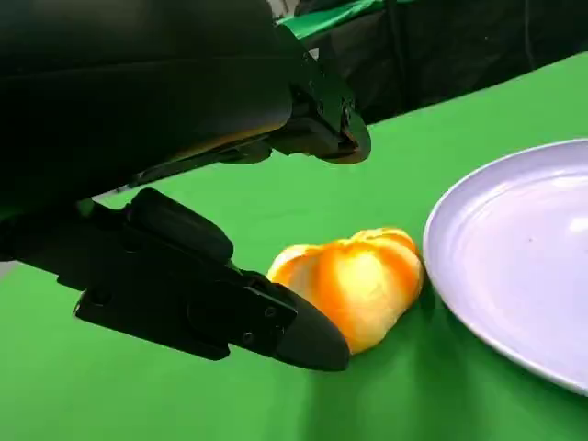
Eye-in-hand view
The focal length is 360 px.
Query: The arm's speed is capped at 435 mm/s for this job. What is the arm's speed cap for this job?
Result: 435 mm/s
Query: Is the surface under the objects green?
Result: Yes, the surface is green.
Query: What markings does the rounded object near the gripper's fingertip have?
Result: It has orange stripes or patches over a paler cream-yellow color.
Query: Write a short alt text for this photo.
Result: Black gripper near an orange-and-cream object beside a pale plate
Query: Find the real distance, not the image one, between the plate at (515, 267) and the spot at (386, 126). A rough figure will do. Reply in plain English.
Result: The actual distance between the plate at (515, 267) and the spot at (386, 126) is close to 286 mm.
Query: Estimate how far the spot at (96, 382) lies from the spot at (530, 18) in the physical scene. A rough figure will do. Reply in plain English.
Result: The 3D distance between the spot at (530, 18) and the spot at (96, 382) comes to 861 mm.
